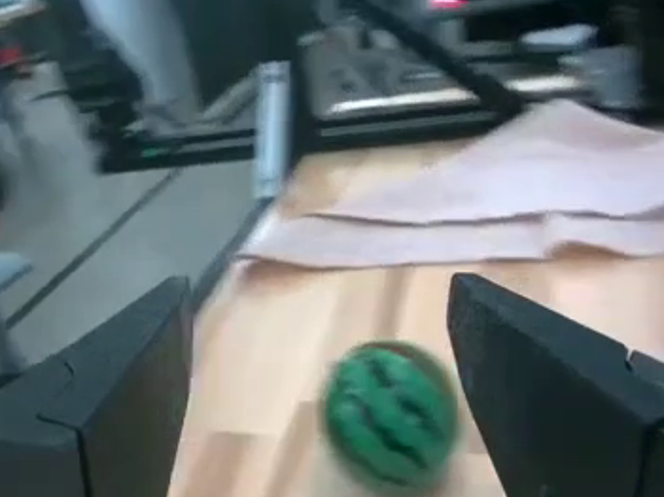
Tell me how far into the scene the green striped ball at [388, 405] sits, measured from the camera. No need to be exact. Tell me briefly.
Answer:
0.25m or so.
How wide is the green striped ball at [388, 405], so I know how far to open the claw? No need to be exact. Tell me briefly.
Answer:
About 0.06m across.
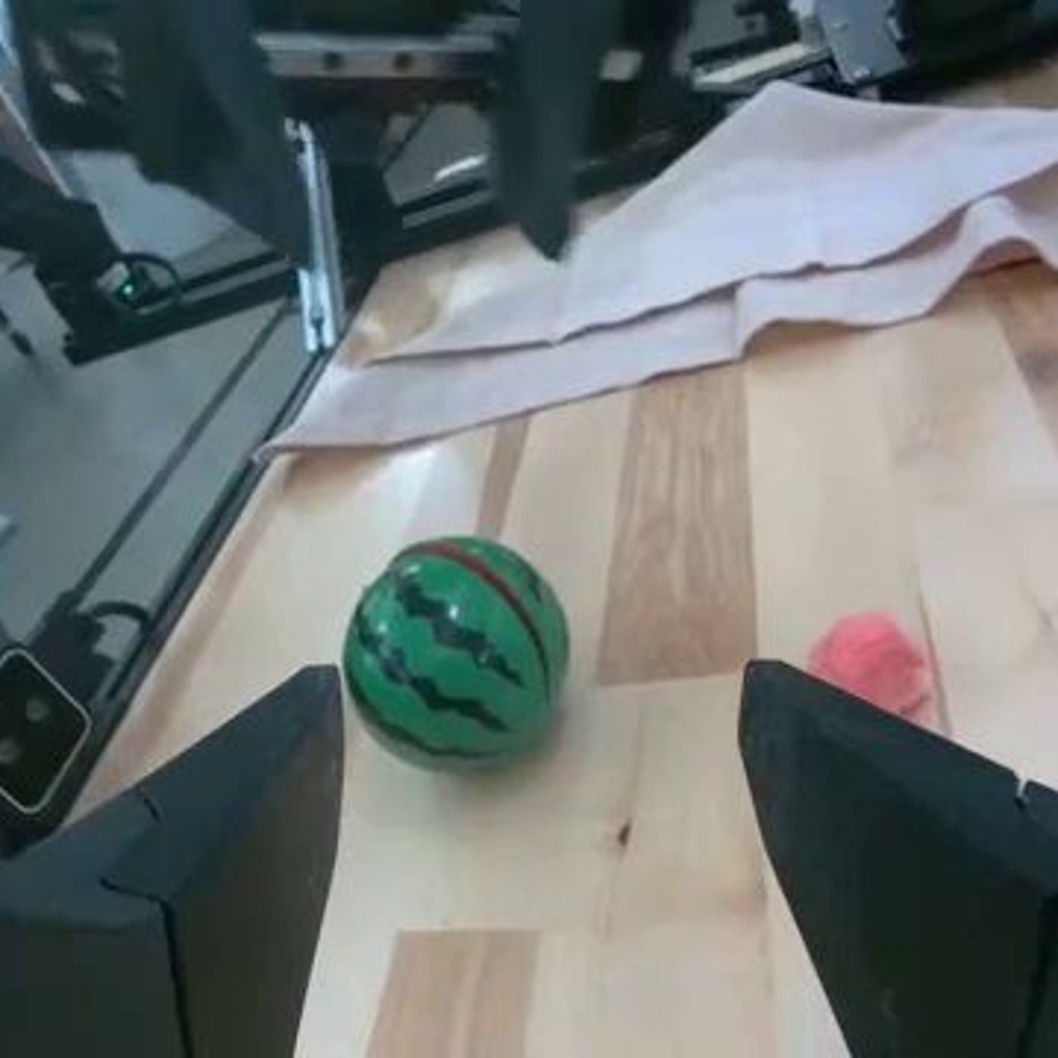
Tell me how far into the scene the green striped ball at [454, 662] sits, measured from the camera. No need to be exact. Tell me briefly.
Answer:
0.24m or so.
